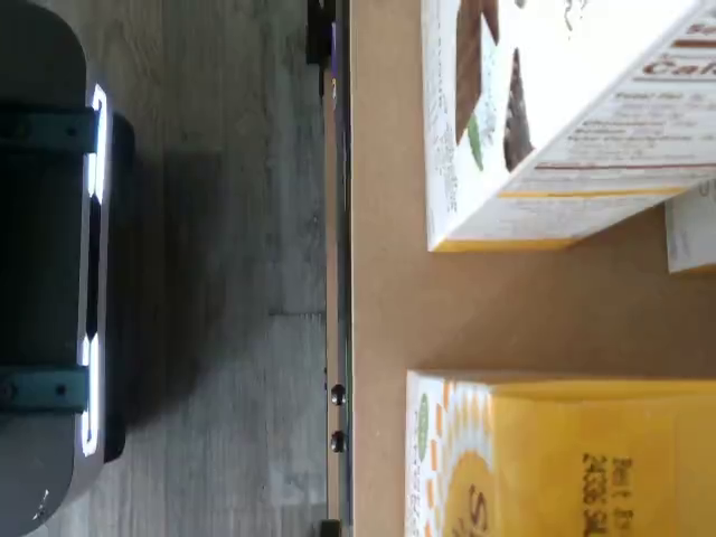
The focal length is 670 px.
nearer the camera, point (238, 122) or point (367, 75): point (367, 75)
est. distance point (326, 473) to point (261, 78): 58.1 cm
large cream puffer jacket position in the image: no large cream puffer jacket visible
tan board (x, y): (382, 279)
